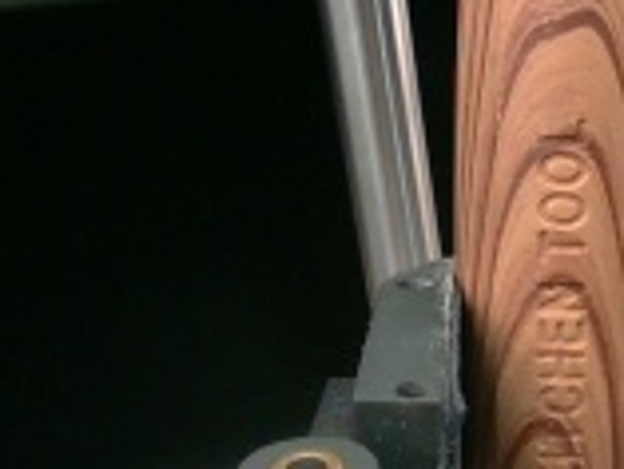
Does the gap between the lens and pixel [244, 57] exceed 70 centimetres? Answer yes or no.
Yes
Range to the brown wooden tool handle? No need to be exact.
9 centimetres
